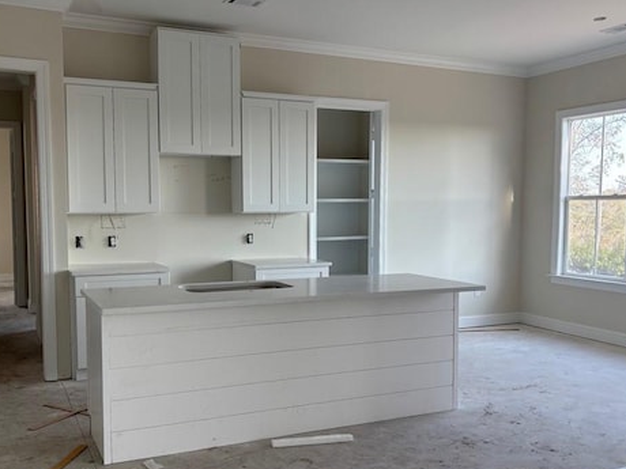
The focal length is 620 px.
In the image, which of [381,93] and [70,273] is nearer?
[70,273]

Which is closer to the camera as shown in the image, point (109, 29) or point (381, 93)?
point (109, 29)

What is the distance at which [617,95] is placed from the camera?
5961mm

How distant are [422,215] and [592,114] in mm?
1910

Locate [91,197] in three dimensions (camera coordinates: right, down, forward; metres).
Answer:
(-1.70, -0.28, 4.75)

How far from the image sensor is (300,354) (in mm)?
3565

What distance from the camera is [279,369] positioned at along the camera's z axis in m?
3.52

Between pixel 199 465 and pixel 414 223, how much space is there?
394 centimetres

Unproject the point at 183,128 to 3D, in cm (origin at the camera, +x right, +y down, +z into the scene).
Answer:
(-105, -85, 502)

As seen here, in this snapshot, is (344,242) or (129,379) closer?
(129,379)

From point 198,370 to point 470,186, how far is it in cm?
433

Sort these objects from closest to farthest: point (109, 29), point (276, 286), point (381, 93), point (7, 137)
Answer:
point (276, 286), point (109, 29), point (381, 93), point (7, 137)

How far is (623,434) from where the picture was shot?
366 centimetres

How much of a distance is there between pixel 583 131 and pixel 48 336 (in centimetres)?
537

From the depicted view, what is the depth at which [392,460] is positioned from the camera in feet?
10.6

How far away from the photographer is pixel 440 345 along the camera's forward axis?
400cm

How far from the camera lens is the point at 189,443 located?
10.8ft

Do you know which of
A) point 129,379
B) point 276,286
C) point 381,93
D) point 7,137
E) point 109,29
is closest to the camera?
point 129,379

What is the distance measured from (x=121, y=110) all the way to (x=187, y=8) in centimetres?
92

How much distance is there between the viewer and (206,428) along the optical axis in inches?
132

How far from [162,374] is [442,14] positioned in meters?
3.48

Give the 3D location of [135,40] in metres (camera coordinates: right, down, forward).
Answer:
(-1.46, -1.60, 5.13)

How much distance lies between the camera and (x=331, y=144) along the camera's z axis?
6788 millimetres
